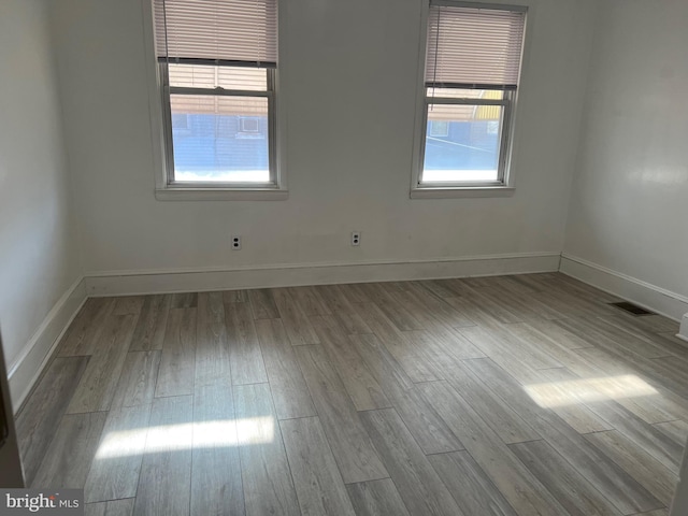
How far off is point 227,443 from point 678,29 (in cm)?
400

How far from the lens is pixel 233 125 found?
3811mm

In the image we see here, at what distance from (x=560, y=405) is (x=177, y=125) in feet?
10.4

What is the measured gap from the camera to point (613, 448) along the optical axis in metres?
2.17

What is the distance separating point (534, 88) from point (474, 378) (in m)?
2.79

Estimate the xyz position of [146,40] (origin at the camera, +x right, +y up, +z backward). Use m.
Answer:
(-1.38, 1.52, -3.47)

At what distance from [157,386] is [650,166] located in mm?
3797

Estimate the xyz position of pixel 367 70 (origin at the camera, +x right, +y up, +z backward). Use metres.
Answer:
(0.18, 1.48, -3.91)

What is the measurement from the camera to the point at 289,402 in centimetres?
247

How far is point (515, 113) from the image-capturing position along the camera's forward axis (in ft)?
14.1

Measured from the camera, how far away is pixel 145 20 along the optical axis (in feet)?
11.3

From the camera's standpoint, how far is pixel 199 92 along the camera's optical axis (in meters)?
3.68

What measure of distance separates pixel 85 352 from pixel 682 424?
126 inches

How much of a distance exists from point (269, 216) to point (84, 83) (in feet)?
5.23

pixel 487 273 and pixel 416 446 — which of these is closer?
pixel 416 446

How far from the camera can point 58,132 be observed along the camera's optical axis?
11.0 feet

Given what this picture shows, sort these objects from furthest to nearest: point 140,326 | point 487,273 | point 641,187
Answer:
point 487,273
point 641,187
point 140,326

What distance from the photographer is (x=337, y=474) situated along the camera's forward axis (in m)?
1.98

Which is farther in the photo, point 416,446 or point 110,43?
point 110,43

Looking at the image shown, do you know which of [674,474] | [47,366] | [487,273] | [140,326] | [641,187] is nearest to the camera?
[674,474]

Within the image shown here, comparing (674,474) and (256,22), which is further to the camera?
(256,22)

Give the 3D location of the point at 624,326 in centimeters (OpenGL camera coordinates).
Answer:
(199, -49, -354)

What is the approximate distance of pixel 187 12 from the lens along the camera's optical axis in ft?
11.5
